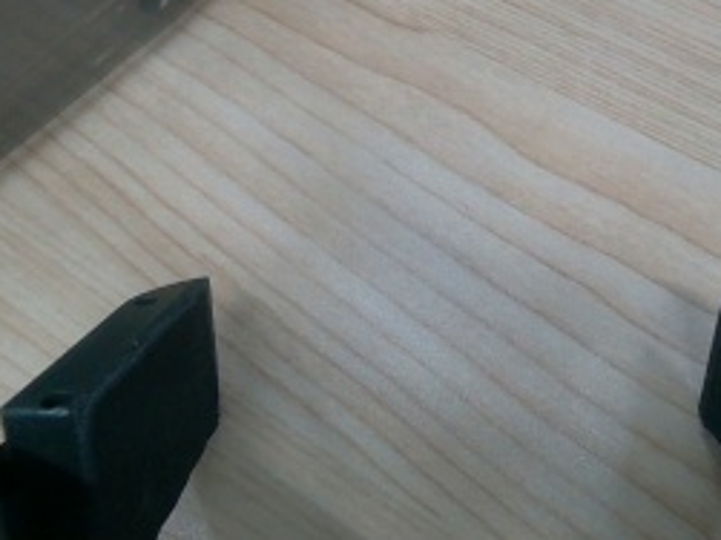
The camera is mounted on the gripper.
What distance is the surface at (624, 47) from the camera at? Measure in inches. Tell me briefly.
Answer:
Looks like 5.5 inches.
what is distance of the surface at (627, 498) to the camera
Measure in inches. Answer in a sentence.
Answer:
The surface at (627, 498) sits about 3.6 inches away.
The surface at (521, 176) farther than the surface at (280, 406) by? Measure in inches. Tell me briefly.
Answer:
0.8 inches farther.
Estimate how far the surface at (584, 320) lies from the surface at (627, 498) in the physical scene. Measure in inches. Answer in a sentence.
Answer:
They're about 1.2 inches apart.
Which one's nearer, the surface at (506, 340) or the surface at (374, 1)? Tell me briefly.
Answer:
The surface at (506, 340), by the look of it.
